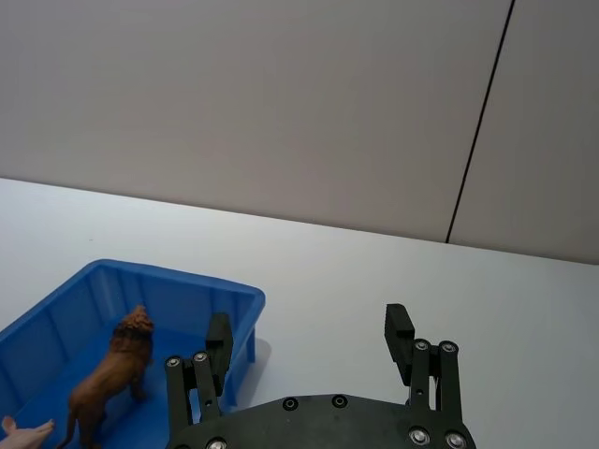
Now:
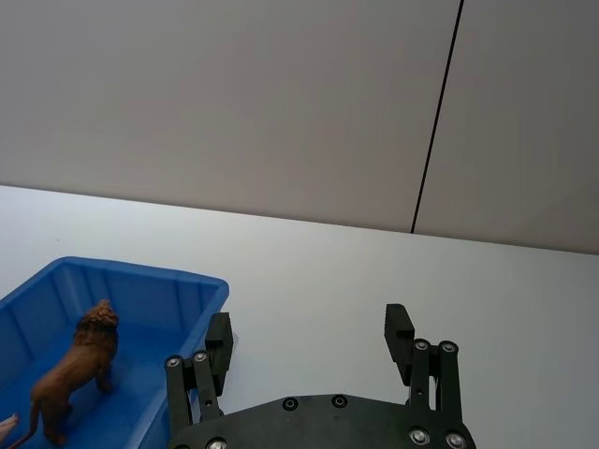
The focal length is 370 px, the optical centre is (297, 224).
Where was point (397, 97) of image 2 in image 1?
[438, 101]
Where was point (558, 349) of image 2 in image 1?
out of view
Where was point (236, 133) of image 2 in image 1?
[269, 136]
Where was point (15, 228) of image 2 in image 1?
[50, 228]
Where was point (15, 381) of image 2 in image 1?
[51, 384]
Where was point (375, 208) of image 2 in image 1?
[410, 215]
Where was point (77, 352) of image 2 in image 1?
[113, 359]
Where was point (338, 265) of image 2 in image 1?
[372, 274]
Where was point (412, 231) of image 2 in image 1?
[447, 241]
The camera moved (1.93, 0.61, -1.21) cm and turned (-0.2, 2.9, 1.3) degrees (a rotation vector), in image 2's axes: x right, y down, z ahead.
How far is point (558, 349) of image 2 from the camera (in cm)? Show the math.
Same point in image 1: out of view, so can't triangulate
Depth by eye ~ 37.8 cm
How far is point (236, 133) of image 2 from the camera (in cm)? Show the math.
Same point in image 1: (269, 136)
Lens distortion: small
Corrected for the turn = (269, 136) rotated by (0.2, -2.9, -1.3) degrees = (248, 135)
Shift in x = 248 - 236 = 12 px
Pixels from centre = 248 - 297 = -49 px
Depth = (focal length * move right - pixels from centre * move ahead) / shift = (370 * 1.93 - (-49) * (-1.21)) / 12 = (714.1 - 59.29) / 12 = 654.81 / 12 = 54.6 cm
